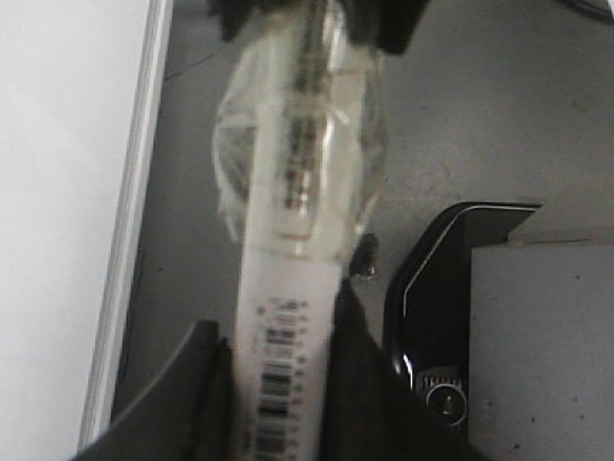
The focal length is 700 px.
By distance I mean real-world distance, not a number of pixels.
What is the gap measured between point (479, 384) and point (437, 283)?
0.527 ft

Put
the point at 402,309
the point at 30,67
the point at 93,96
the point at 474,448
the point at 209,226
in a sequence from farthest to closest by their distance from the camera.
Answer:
the point at 209,226 → the point at 402,309 → the point at 93,96 → the point at 30,67 → the point at 474,448

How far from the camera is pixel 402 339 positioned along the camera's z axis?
0.931 metres

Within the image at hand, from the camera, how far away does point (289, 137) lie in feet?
0.316

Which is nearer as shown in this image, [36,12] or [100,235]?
[36,12]

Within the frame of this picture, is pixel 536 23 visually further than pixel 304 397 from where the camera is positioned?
Yes

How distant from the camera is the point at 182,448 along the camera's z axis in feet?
0.243

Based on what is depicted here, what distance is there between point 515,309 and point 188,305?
0.495m

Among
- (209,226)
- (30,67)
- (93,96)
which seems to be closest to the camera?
(30,67)

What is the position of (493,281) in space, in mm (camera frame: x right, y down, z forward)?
(208, 56, 789)

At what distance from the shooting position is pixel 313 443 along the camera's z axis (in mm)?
100

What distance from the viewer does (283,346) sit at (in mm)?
97

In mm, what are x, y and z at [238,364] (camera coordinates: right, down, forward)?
(-10, 19, 100)

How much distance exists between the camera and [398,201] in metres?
1.067

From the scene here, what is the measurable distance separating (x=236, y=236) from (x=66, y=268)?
0.280 metres

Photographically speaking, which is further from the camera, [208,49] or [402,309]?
[208,49]

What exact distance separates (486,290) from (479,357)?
76 mm

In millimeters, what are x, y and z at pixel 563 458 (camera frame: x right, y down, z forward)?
(226, 201, 635)

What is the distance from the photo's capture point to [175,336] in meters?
1.028

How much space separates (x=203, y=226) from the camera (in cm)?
106.0

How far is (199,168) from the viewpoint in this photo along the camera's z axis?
1.079 metres

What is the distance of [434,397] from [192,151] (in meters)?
0.519

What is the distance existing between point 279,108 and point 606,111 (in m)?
1.117
